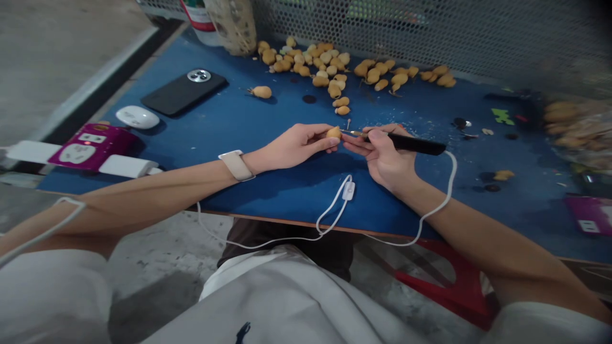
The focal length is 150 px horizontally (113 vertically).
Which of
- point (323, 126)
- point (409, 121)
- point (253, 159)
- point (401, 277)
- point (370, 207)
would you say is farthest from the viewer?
point (401, 277)

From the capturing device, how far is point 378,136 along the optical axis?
0.203m

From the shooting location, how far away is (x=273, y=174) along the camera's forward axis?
10.32 inches

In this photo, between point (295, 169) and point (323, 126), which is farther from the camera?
point (295, 169)

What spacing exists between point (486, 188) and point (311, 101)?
44.5 cm

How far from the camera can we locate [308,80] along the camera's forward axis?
35.9cm

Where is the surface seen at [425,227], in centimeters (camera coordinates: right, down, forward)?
(22.1, 12.9, 26.9)

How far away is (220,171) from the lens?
0.202 meters

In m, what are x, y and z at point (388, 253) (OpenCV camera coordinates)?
(0.592, 0.732, 1.034)

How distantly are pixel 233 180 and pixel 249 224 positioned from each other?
298 millimetres

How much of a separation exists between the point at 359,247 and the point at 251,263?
882 millimetres

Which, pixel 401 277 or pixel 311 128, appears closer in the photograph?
pixel 311 128

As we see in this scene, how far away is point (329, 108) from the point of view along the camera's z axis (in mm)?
332

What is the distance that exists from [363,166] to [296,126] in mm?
162

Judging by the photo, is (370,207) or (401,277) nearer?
(370,207)

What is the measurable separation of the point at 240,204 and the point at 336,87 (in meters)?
0.382

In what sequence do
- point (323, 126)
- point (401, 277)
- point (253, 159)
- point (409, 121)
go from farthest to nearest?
point (401, 277) → point (409, 121) → point (323, 126) → point (253, 159)

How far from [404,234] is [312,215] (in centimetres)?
17.2

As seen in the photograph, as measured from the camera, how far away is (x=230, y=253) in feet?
1.410

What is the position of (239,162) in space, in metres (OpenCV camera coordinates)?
(-0.087, -0.021, 0.202)

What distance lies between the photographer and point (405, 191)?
23.4 cm

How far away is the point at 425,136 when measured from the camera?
0.340m

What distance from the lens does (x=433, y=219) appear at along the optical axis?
248mm
